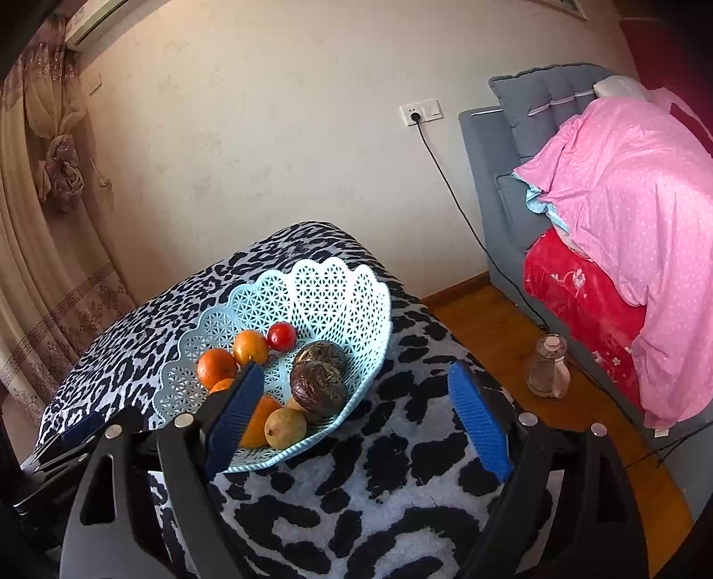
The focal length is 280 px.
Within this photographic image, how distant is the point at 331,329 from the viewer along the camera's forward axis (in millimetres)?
258

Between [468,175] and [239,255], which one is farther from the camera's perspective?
[468,175]

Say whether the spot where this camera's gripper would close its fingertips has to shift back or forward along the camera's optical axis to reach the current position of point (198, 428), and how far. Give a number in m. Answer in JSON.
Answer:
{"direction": "back", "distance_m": 0.061}

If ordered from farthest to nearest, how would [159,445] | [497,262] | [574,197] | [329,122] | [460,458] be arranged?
1. [497,262]
2. [329,122]
3. [574,197]
4. [460,458]
5. [159,445]

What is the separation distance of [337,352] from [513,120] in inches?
44.88

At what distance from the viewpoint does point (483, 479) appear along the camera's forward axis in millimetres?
108

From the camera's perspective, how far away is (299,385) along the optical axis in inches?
6.35

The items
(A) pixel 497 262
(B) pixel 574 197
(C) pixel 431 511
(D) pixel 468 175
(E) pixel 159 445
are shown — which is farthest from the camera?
(A) pixel 497 262

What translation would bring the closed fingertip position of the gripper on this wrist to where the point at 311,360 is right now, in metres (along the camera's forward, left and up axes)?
(0.052, 0.029, -0.010)

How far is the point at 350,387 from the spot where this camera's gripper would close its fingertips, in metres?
0.07

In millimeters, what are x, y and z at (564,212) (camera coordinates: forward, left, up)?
(689, -712, 269)

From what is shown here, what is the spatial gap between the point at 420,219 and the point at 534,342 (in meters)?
0.71

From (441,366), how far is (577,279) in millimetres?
834

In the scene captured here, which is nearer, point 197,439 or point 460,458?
point 197,439

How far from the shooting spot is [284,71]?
77.1 centimetres

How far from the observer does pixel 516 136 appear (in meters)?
0.84

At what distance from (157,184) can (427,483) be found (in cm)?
126.0

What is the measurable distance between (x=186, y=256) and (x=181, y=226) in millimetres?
134

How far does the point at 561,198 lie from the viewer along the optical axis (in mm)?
693

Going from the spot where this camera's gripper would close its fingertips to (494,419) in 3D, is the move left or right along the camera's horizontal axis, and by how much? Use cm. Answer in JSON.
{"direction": "right", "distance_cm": 4.4}

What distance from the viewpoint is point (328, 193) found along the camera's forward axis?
1023mm

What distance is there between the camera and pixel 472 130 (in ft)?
2.97

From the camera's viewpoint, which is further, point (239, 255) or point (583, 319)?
point (583, 319)

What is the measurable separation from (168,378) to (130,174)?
45.41 inches

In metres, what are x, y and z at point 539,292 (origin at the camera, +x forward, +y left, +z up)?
(0.871, -0.711, -0.002)

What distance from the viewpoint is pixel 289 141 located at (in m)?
0.91

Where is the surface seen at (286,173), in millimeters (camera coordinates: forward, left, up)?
(963, 255, 454)
